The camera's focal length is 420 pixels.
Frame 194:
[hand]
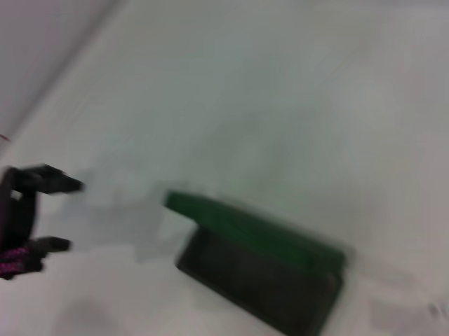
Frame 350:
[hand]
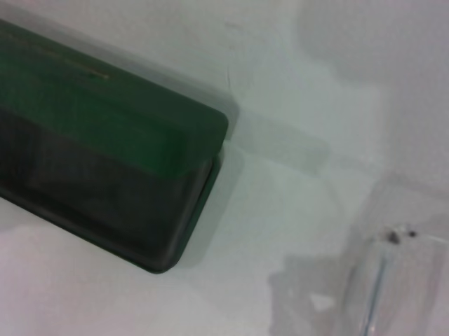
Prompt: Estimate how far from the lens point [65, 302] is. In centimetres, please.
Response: 20.7 centimeters.

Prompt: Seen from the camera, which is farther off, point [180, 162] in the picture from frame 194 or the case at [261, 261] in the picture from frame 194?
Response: Point [180, 162] in the picture from frame 194.

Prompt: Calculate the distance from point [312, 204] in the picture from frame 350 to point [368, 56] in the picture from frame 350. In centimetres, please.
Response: Somewhere around 7.2 centimeters.

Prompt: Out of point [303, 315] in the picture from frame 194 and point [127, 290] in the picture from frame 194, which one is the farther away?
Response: Point [127, 290] in the picture from frame 194, by depth.

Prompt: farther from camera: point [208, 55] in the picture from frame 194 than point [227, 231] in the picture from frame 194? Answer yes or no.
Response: Yes

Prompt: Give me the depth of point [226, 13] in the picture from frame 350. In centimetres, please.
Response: Around 20.6 centimeters.

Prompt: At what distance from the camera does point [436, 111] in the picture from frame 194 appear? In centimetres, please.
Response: It's roughly 37.0 centimeters from the lens.

